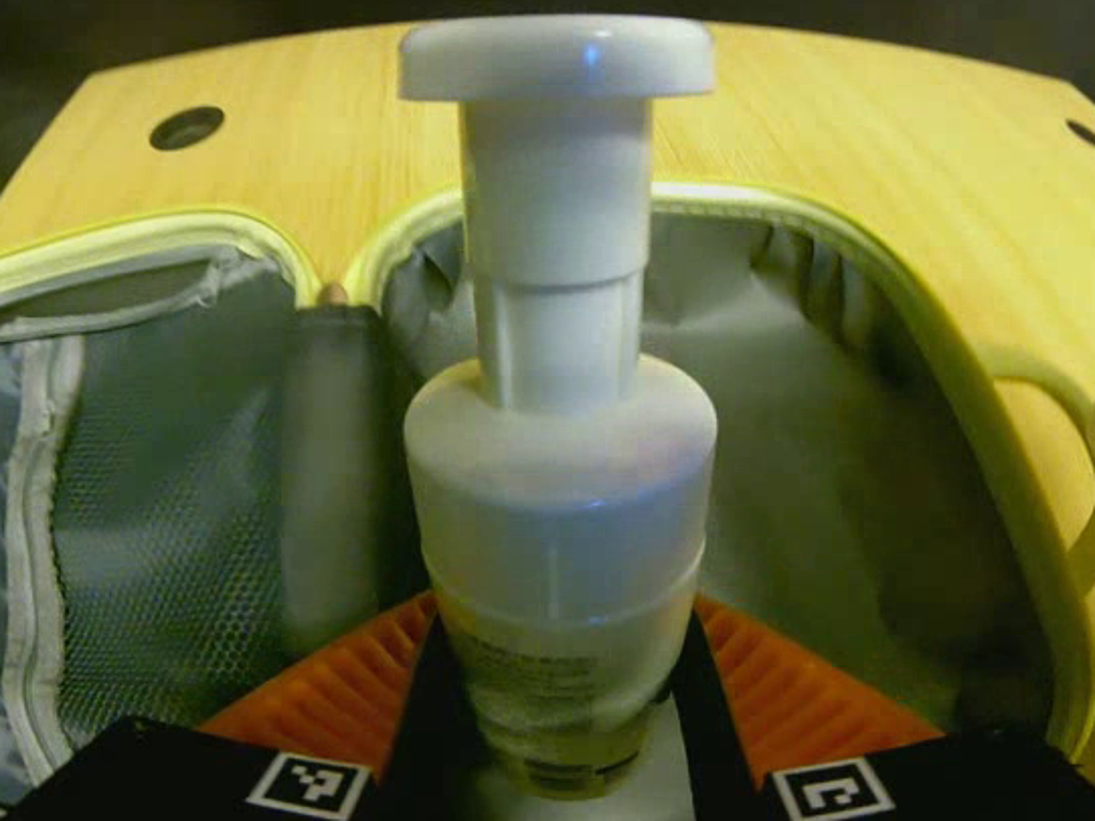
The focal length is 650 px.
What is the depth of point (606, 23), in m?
0.066
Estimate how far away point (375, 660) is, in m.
0.106
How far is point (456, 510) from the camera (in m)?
0.087
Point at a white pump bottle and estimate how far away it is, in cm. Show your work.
Location: (559, 431)
Edge pixels: (409, 407), (711, 405)
Span in the image = √((711 − 409)² + (407 − 405)²) = 302 px
True span ≈ 4.5 cm
Depth = focal length × true span / span in the image = 650 × 4.5 / 302 = 9.7 cm
